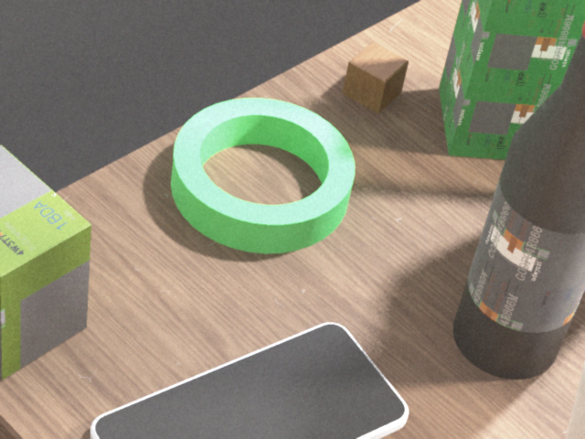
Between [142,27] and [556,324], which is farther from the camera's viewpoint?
[142,27]

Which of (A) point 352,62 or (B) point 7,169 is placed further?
(A) point 352,62

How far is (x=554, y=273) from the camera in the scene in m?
0.74

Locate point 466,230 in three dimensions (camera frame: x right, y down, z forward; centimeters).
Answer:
(10.3, 0.7, 87.9)

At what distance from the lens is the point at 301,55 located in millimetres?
2076

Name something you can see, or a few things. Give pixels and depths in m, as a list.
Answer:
- phone (271,397): 0.764 m
- cube (375,77): 0.924 m

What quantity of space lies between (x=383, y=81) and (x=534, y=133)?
227 mm

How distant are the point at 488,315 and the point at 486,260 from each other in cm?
3.4

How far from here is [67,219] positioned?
73.3 centimetres

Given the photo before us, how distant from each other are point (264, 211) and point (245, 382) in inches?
4.37

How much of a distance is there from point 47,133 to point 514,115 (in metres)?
1.10

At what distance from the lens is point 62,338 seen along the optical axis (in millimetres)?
778

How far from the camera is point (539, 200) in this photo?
713 millimetres

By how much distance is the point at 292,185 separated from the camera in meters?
0.89

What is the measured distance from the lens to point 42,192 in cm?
74.3

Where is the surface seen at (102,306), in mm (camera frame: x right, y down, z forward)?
(-103, 47, 802)

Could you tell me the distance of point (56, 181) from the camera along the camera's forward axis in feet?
6.05

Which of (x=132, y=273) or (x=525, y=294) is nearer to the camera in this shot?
(x=525, y=294)
